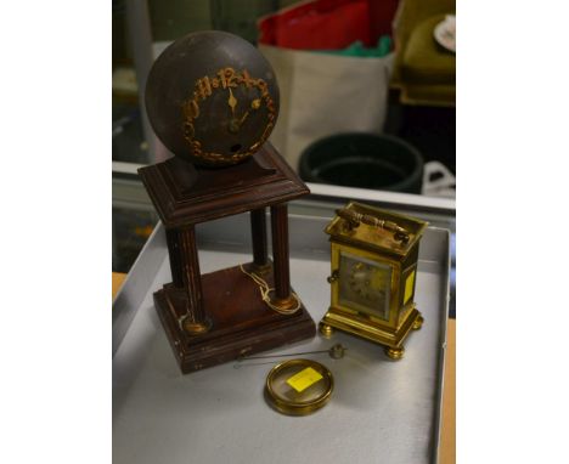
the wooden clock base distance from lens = 37.0 inches
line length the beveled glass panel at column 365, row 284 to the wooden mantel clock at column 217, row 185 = 6.4 inches
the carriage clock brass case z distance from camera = 36.1 inches
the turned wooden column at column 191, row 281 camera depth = 35.2 inches
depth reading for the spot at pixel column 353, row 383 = 36.2 inches
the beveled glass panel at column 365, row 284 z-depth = 36.5 inches
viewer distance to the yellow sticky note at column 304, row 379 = 36.0 inches
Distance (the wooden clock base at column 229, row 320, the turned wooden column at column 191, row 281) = 2.5 inches
